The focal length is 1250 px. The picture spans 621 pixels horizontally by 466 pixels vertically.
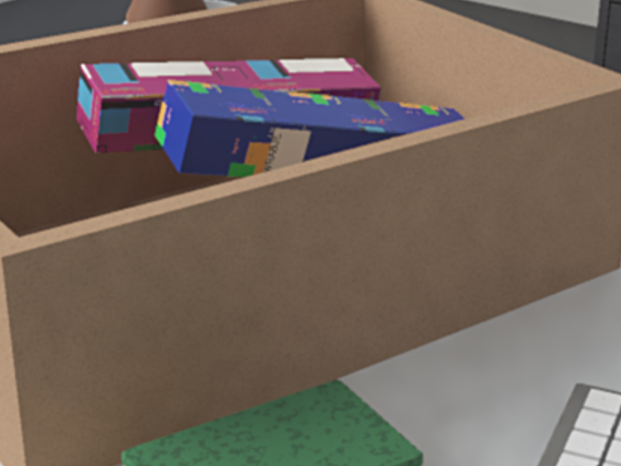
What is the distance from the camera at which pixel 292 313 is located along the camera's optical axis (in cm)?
61.3

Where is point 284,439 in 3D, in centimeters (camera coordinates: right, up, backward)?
(-1.1, -8.7, -53.3)

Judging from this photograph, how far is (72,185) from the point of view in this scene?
0.805m

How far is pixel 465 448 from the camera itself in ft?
1.946

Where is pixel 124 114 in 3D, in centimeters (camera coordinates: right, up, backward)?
(-10.7, 6.8, -72.8)

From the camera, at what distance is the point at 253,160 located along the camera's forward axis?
0.699 meters

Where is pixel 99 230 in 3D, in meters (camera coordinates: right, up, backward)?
(-0.088, 0.001, -0.532)

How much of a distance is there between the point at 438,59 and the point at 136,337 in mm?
354

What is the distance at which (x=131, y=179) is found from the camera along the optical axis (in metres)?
0.828

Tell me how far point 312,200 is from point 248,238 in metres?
0.037

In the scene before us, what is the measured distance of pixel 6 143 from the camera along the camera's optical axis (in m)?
0.768

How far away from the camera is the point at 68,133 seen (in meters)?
0.789

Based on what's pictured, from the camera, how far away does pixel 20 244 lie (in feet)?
1.707

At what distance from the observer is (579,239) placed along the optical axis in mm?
723
